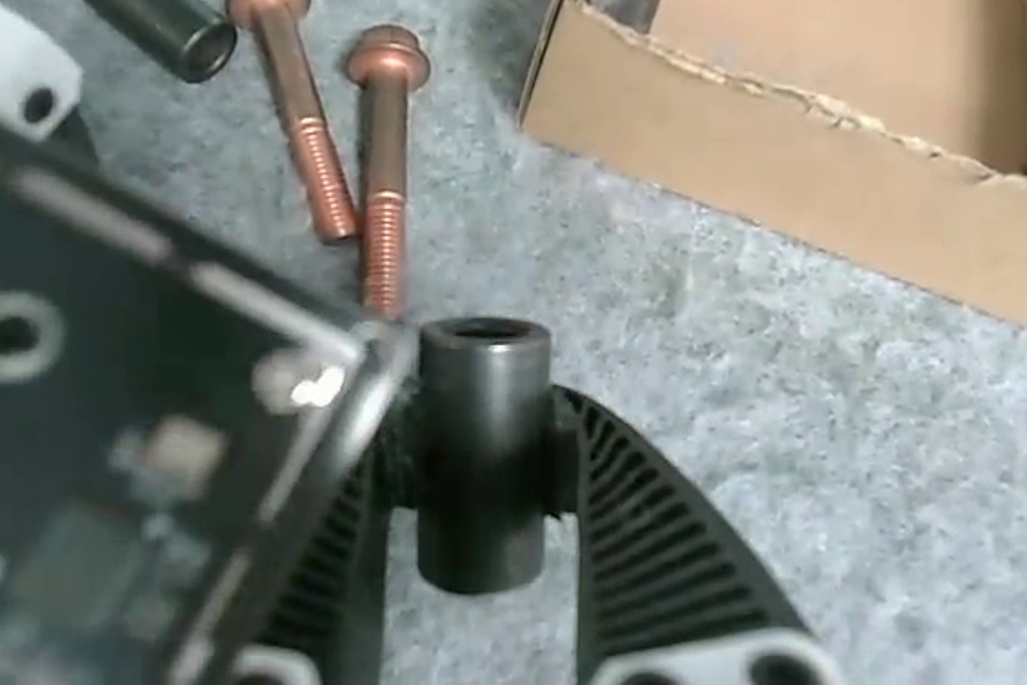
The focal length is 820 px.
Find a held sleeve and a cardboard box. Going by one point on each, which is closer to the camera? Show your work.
Held sleeve: at (482, 496), depth ≈ 11.2 cm
Cardboard box: at (777, 169), depth ≈ 18.9 cm
Compare the depths: 11.2 < 18.9
Closer: held sleeve
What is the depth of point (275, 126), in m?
0.19
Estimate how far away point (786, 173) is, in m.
0.19
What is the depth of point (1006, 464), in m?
0.19
